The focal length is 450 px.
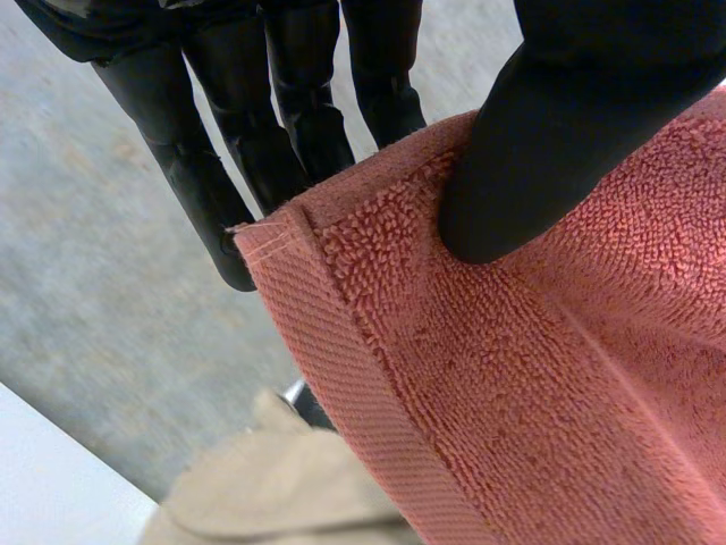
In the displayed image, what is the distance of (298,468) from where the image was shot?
36.2 centimetres

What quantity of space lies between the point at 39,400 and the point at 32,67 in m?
0.429

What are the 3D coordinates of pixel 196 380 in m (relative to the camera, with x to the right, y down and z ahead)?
(-0.247, 0.155, 0.656)

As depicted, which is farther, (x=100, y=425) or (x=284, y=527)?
(x=100, y=425)

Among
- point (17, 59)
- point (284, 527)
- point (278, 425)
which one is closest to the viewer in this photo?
point (284, 527)

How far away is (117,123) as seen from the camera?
1.893 feet

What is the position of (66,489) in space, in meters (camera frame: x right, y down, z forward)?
(-0.379, 0.272, 0.562)

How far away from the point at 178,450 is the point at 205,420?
0.192ft

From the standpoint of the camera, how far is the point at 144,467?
0.653m

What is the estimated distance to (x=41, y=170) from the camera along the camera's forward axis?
55.9 cm

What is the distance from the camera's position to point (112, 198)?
1.927 ft

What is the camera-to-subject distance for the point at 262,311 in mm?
669

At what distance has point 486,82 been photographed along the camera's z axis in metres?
0.725

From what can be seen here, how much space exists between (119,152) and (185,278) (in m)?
0.186

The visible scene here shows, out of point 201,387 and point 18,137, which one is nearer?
point 18,137

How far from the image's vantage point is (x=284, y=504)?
33.3cm

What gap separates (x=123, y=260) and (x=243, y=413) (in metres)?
0.285

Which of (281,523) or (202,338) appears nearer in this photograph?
(281,523)

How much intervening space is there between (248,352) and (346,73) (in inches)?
17.37

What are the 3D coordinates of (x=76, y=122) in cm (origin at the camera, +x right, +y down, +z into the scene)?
(-36.7, -19.7, 56.3)

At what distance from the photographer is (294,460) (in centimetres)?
37.0

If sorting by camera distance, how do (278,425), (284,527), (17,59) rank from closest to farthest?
(284,527)
(278,425)
(17,59)

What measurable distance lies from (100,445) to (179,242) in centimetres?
31.2
